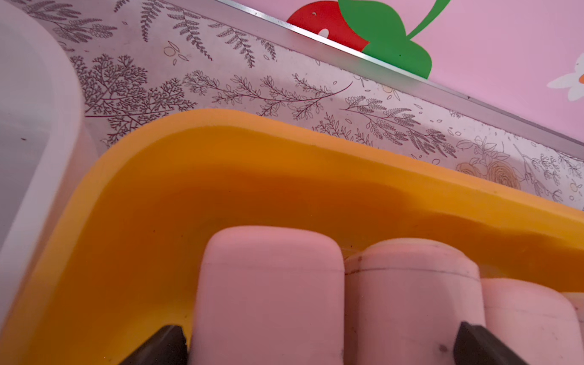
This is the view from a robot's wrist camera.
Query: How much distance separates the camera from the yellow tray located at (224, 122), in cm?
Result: Roughly 13 cm.
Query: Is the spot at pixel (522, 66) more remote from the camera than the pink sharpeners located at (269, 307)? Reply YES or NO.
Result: YES
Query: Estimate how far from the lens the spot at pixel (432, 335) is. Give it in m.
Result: Roughly 0.10 m.
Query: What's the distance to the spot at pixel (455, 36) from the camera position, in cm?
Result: About 24 cm from the camera.
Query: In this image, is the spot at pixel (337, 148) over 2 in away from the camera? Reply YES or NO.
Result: YES
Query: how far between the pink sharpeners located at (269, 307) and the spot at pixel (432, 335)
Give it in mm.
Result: It's about 60 mm.
